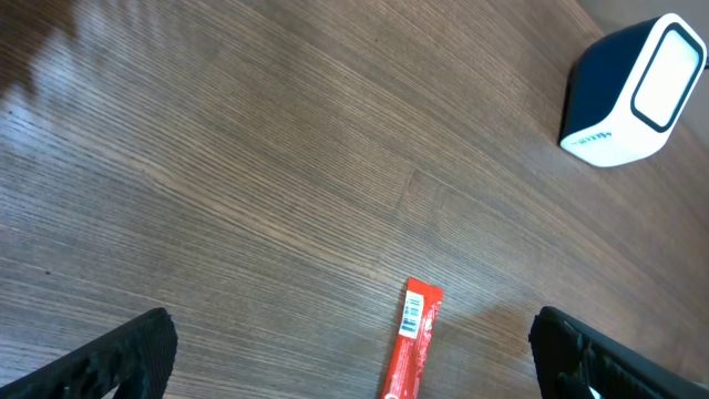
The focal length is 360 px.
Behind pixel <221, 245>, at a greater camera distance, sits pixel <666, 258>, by 24.6 centimetres.
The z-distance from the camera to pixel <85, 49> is 19.4 centimetres.
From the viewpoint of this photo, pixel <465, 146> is 31.6 centimetres away.
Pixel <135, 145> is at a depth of 20.2 centimetres.
